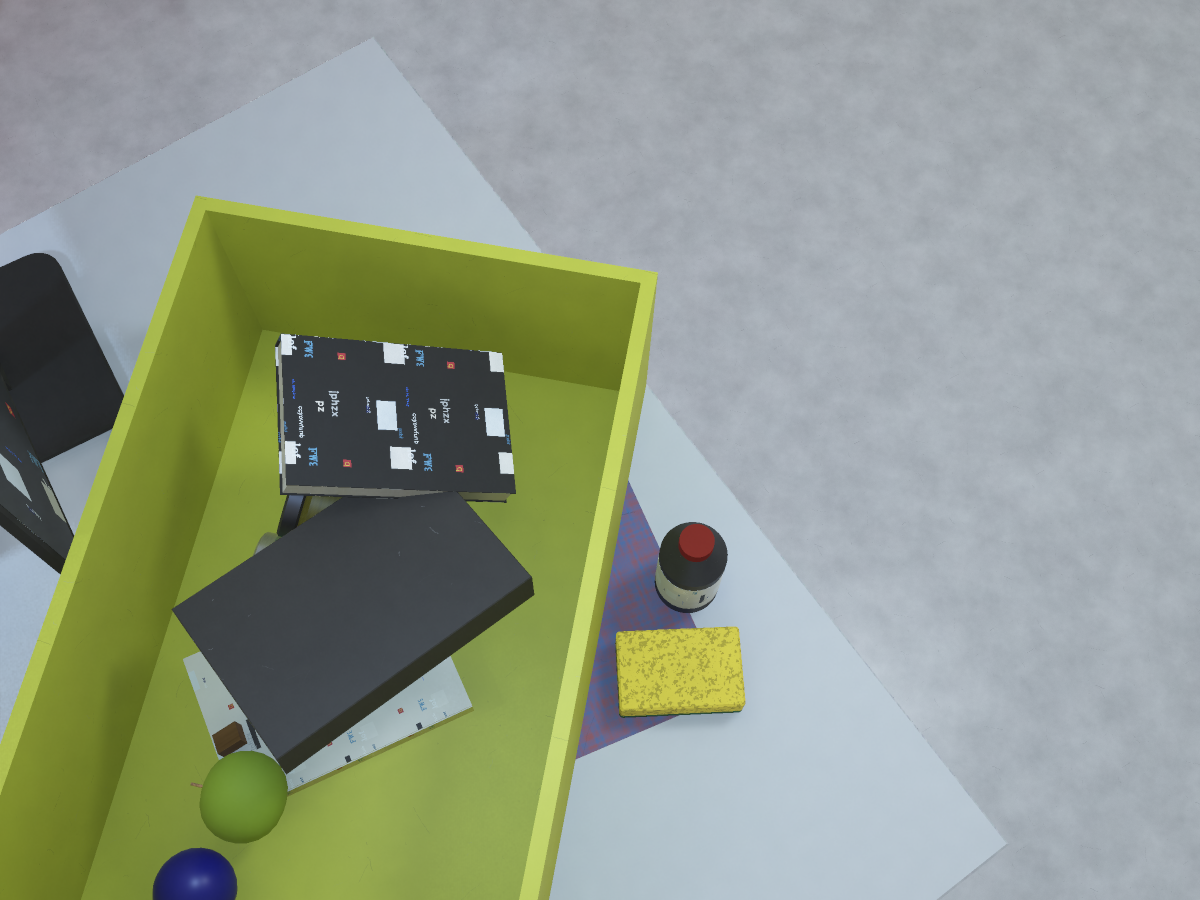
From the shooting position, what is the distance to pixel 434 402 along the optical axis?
3.617ft

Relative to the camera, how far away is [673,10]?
2360 millimetres

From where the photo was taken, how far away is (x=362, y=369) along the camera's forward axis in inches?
42.75

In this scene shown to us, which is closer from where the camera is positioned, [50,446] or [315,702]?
[315,702]

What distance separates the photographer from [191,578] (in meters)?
1.222

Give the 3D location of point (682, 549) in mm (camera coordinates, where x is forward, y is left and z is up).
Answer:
(1116, -70, -84)

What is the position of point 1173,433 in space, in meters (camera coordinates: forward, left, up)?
(2.055, -0.892, 0.026)

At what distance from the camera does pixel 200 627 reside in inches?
40.24

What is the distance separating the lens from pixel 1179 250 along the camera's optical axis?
2.182 meters

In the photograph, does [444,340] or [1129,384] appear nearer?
[444,340]

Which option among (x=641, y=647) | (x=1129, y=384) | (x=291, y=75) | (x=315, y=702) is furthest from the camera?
(x=291, y=75)

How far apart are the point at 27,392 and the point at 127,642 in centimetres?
31.7

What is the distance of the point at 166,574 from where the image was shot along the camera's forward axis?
1.179 m

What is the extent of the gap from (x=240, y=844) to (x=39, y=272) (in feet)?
2.012

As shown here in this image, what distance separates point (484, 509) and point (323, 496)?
20.5 cm

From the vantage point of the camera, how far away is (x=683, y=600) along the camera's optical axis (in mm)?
1182

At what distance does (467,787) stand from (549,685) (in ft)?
0.374
